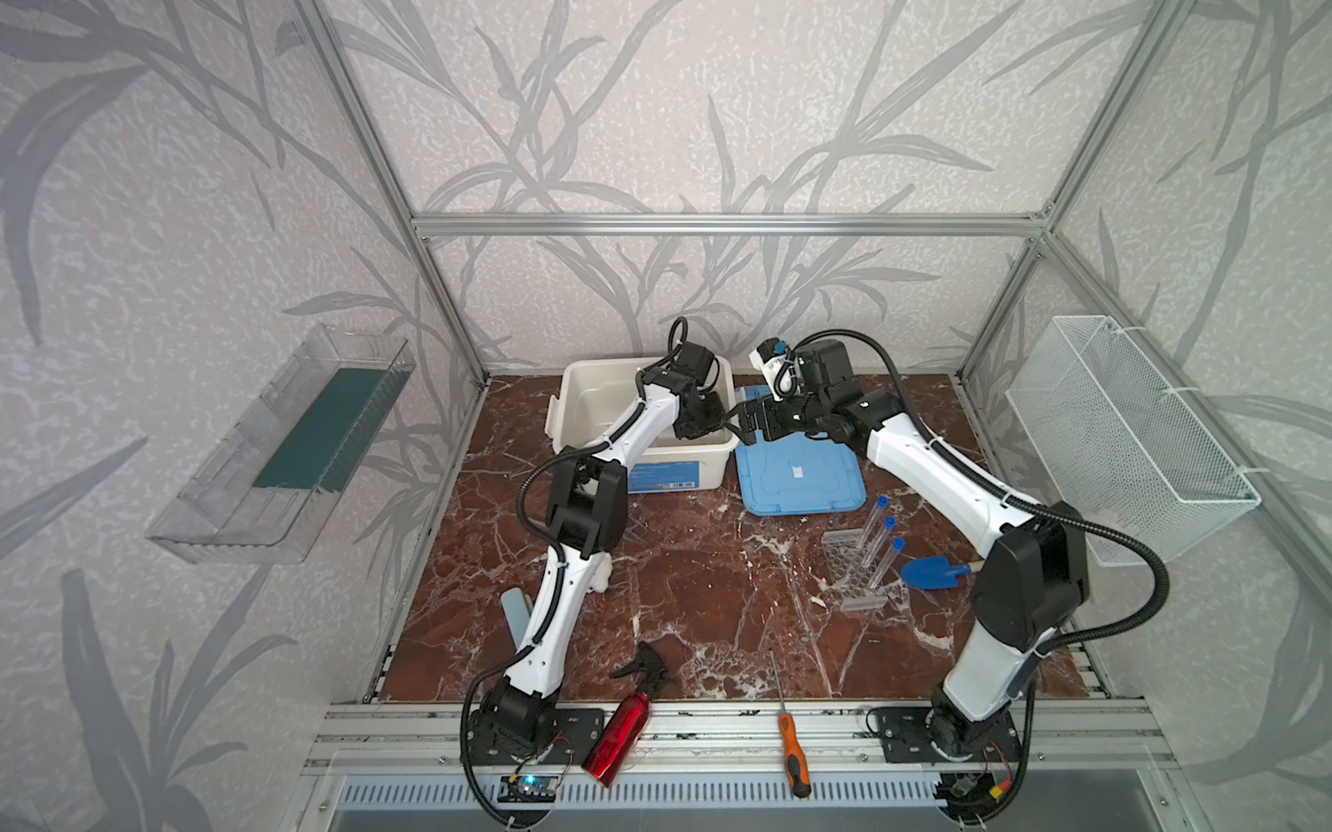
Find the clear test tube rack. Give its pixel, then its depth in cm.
(847, 576), 91.5 cm
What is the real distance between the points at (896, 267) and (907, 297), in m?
0.09
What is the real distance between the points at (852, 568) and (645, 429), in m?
0.48
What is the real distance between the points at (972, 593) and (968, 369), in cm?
87.5
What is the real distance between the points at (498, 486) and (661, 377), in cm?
47.4
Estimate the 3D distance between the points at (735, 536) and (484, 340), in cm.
74.0
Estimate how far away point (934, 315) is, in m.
1.17
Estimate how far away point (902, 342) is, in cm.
122.7
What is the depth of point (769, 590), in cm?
89.8
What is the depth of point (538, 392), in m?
1.20
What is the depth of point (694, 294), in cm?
111.8
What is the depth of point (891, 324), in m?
1.19
